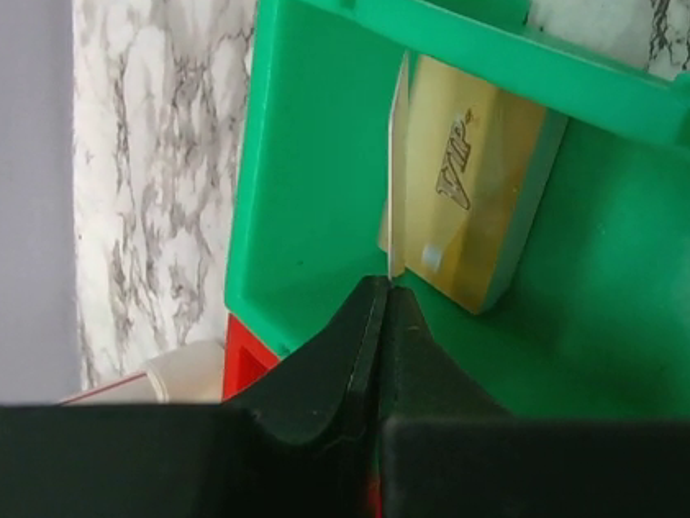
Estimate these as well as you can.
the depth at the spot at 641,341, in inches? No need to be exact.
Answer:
8 in or so.
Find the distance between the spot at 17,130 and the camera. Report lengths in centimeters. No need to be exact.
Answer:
Roughly 50 cm.
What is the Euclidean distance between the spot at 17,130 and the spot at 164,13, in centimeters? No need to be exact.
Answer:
Roughly 20 cm.
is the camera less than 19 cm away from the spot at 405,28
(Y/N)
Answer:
Y
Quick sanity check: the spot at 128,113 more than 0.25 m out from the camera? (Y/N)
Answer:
Y
